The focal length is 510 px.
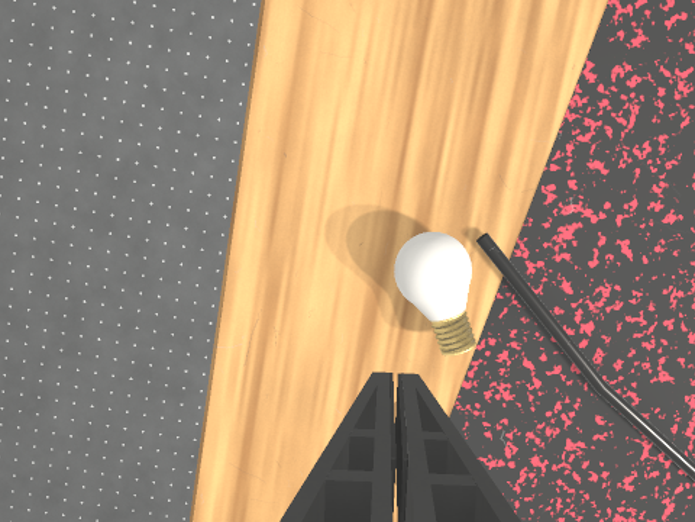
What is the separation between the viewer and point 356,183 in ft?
0.63

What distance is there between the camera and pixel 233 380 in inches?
8.15

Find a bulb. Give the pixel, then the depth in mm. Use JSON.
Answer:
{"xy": [437, 287], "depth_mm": 168}

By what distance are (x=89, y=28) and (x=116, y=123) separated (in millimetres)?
156

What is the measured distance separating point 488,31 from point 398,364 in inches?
5.13

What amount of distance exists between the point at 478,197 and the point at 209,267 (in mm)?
774

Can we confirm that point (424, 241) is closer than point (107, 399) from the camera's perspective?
Yes

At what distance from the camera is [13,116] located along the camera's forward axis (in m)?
0.89

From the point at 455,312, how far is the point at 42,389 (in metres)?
1.00

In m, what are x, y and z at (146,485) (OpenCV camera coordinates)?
(-0.369, 0.415, 0.973)

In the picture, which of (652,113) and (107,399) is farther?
(107,399)

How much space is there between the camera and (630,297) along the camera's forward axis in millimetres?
191

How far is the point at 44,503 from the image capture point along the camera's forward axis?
3.254 ft

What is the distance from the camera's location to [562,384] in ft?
0.65

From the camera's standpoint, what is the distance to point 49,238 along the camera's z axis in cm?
91.9

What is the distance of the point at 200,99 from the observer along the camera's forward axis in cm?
86.8

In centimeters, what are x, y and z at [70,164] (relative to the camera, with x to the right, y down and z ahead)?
(-46.7, -16.3, 89.9)
